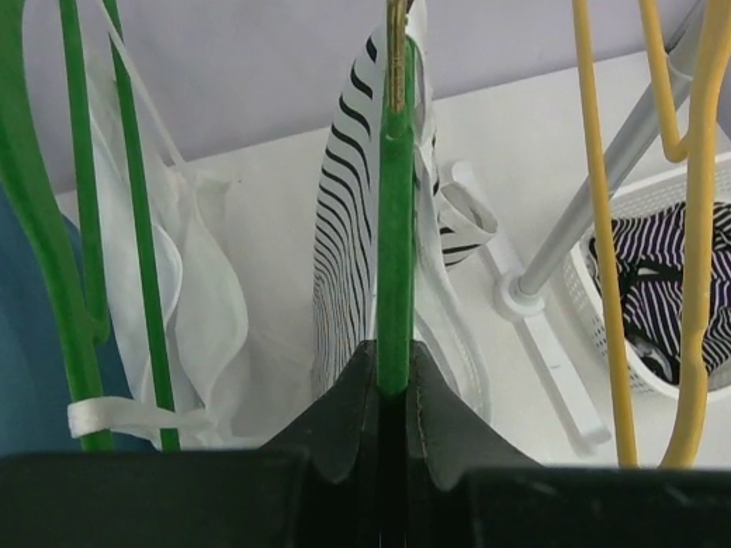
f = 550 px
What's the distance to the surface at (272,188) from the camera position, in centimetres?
67.6 centimetres
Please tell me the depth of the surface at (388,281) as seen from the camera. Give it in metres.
0.109 metres
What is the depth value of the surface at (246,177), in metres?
0.680 metres
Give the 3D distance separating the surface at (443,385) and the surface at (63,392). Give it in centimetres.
27.0 centimetres
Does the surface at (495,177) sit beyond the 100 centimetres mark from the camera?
No
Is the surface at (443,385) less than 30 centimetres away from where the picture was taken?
Yes
